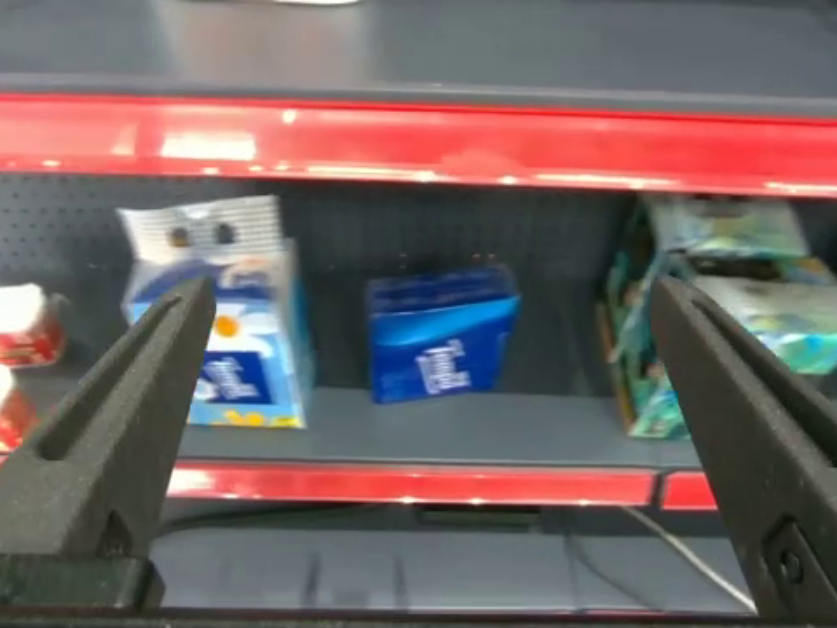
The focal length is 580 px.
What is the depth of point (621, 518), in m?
1.022
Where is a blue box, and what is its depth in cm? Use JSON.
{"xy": [442, 314], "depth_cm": 59.1}
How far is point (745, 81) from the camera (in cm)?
32.2
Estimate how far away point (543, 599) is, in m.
0.935
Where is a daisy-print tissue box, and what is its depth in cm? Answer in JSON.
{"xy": [217, 241], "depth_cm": 53.7}
